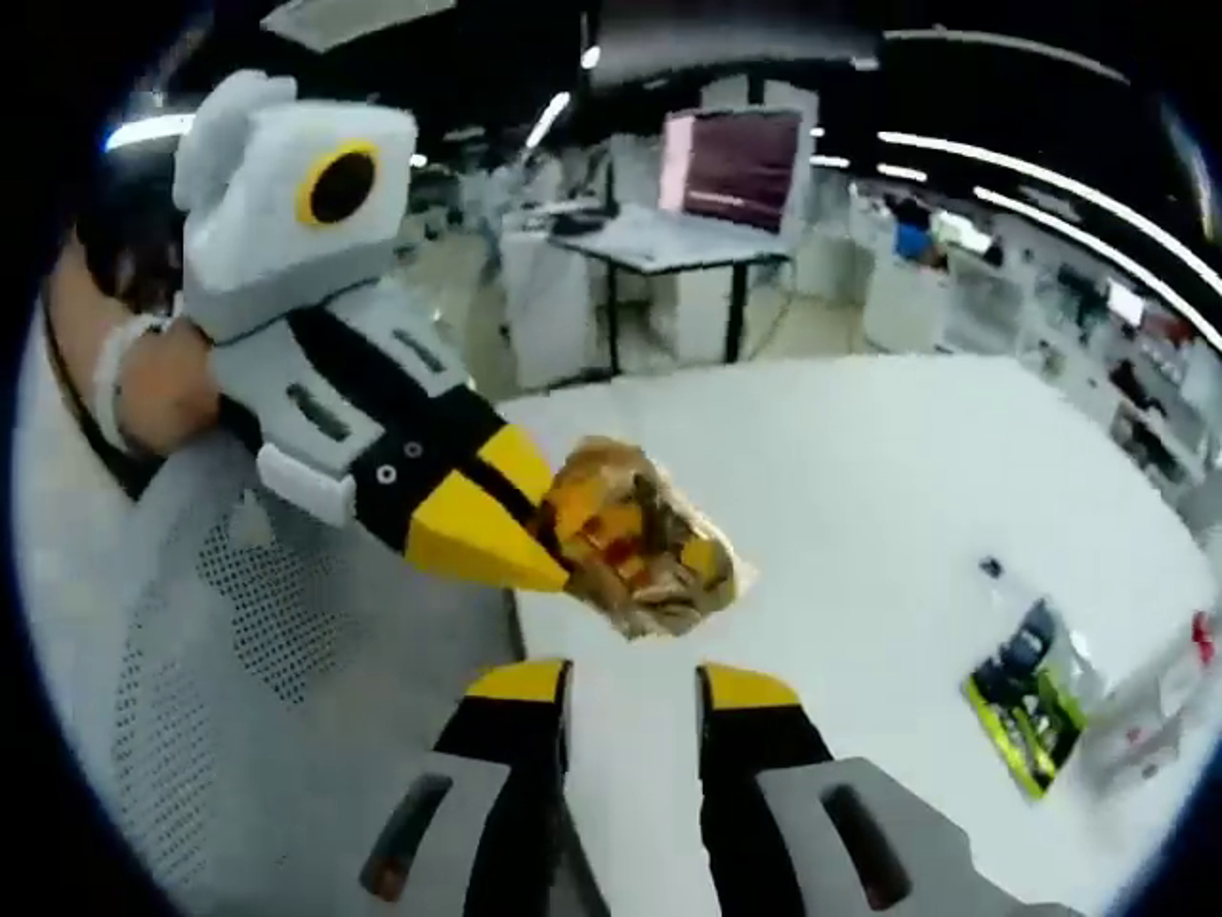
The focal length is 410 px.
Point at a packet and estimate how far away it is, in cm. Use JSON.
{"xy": [646, 562], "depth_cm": 10.6}
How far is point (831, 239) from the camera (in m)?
2.597
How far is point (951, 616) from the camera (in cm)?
20.9
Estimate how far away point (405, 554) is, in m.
0.094
